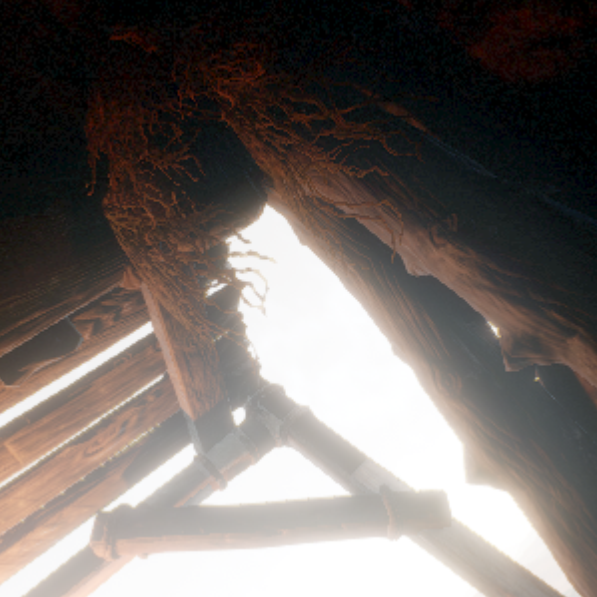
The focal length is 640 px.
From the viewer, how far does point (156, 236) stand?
219cm

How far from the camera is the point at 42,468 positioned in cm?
371

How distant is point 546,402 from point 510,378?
0.18 m

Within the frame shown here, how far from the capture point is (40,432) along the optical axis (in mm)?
3526

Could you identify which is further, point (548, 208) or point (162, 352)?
point (162, 352)

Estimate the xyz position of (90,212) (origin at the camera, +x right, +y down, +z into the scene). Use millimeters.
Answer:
(-785, -332, 2467)

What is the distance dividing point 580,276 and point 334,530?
2673mm

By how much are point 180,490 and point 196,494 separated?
0.36 feet

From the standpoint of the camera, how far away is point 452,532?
389cm

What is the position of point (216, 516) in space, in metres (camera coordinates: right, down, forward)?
(-0.49, 1.32, 3.97)

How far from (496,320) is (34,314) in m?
1.63

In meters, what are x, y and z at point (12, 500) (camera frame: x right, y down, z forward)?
(-1.58, 1.12, 3.67)

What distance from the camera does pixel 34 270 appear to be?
7.61 feet

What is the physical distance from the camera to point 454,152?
2.13 metres

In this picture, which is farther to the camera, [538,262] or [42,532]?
[42,532]

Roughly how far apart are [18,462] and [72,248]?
1692 millimetres

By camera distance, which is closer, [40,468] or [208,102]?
[208,102]

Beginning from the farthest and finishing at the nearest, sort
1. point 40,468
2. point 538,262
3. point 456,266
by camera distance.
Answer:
point 40,468, point 456,266, point 538,262

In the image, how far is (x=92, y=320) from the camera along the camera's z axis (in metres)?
3.34

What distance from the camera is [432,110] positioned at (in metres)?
2.36

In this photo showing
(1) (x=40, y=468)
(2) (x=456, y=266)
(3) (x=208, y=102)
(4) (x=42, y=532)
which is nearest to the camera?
(2) (x=456, y=266)

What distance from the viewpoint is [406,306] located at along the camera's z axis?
8.89ft

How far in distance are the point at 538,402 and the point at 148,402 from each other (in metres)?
2.41
